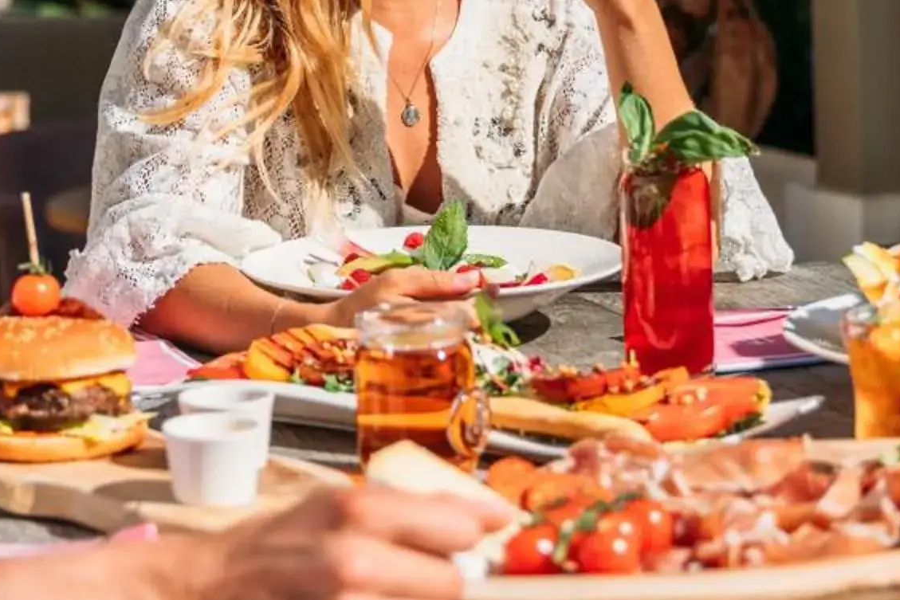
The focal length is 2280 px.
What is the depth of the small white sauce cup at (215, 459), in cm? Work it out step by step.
Edge pixels: (165, 455), (268, 455)
Real span: about 7.8 cm
Span in the image = 268 - 165 = 103 px
Distance = focal length * real span / span in the image = 2280 * 7.8 / 103 = 172.7 cm
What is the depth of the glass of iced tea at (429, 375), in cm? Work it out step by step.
Edge pixels: (454, 303), (455, 463)
Real span: about 13.0 cm
Span in the image = sqrt((455 - 454)^2 + (463 - 303)^2) = 160 px
Distance = focal length * real span / span in the image = 2280 * 13.0 / 160 = 185.2 cm
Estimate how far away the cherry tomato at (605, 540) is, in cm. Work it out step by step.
Edge pixels: (568, 549), (642, 549)
Real span: about 4.9 cm
Span in the image = 642 - 568 = 74 px
Distance = focal length * real span / span in the image = 2280 * 4.9 / 74 = 151.0 cm
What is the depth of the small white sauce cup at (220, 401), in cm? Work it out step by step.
Edge pixels: (178, 394), (274, 405)
Real span: about 7.9 cm
Span in the image = sqrt((274 - 178)^2 + (405 - 394)^2) = 97 px
Distance = focal length * real span / span in the image = 2280 * 7.9 / 97 = 185.7 cm
